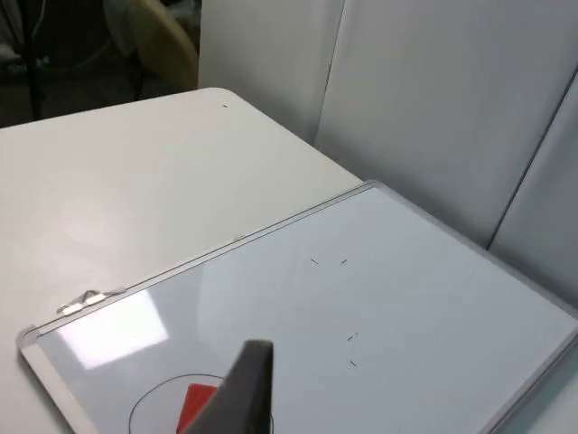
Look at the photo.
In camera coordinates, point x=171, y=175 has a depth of 857 millimetres.
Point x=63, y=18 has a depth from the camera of 2802 millimetres.
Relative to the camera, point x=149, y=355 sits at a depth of 582 millimetres.
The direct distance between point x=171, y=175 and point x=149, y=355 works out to 353 millimetres.
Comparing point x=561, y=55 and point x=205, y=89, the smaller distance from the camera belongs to point x=561, y=55.
